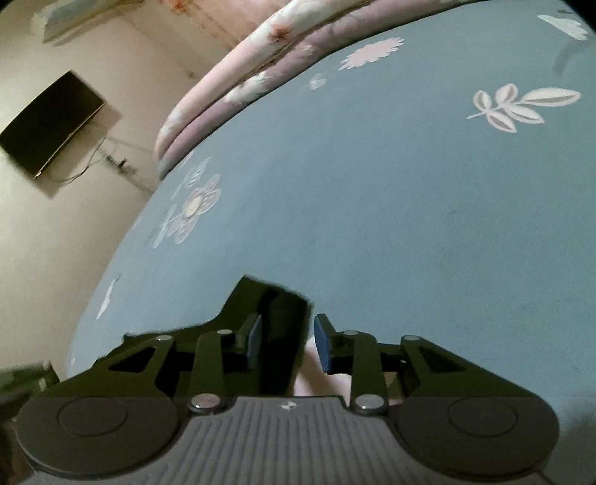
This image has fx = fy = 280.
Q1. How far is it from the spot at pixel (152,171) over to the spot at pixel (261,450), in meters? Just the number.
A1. 1.941

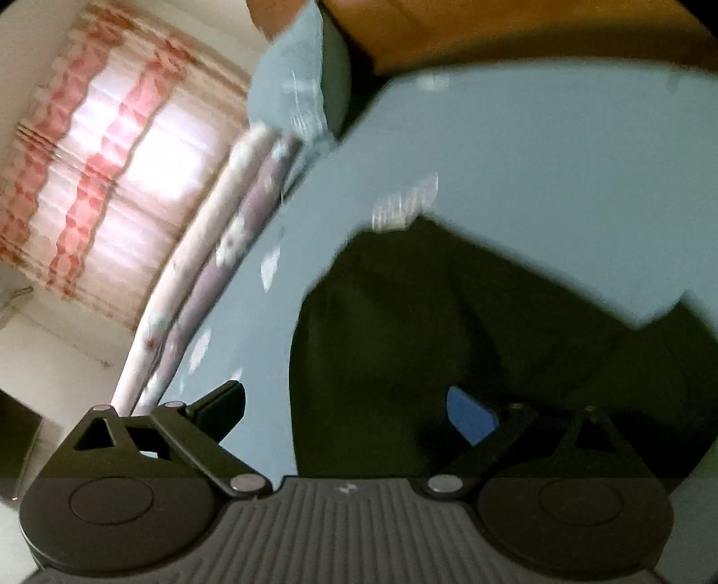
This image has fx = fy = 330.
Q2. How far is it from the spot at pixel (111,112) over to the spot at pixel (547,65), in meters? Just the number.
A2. 2.539

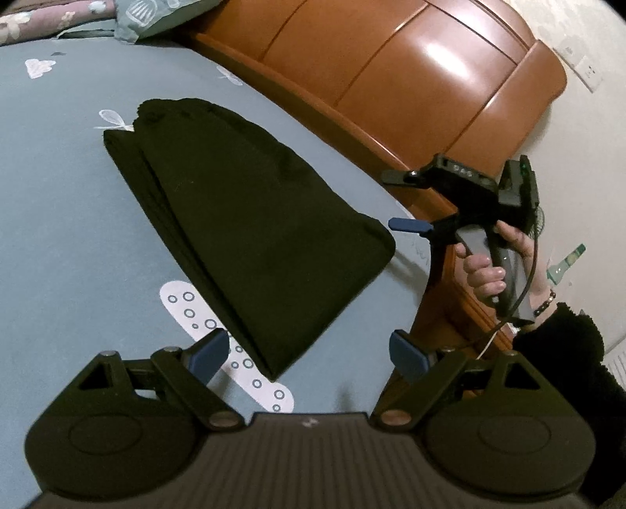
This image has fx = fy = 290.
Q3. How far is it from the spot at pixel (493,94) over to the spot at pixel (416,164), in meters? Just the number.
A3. 0.245

